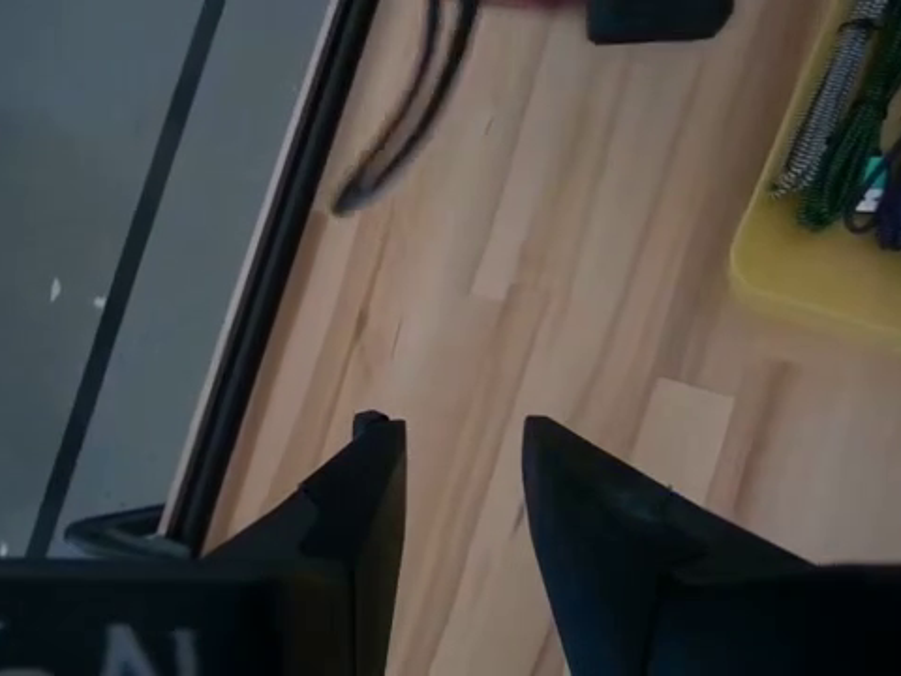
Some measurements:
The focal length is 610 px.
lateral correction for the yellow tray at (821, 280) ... Right.
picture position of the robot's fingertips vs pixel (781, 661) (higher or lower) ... Higher.
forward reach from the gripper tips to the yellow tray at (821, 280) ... 21.4 centimetres.
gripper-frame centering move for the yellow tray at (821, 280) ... Right 20.1 centimetres, down 2.1 centimetres.
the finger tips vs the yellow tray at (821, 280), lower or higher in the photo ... Lower.
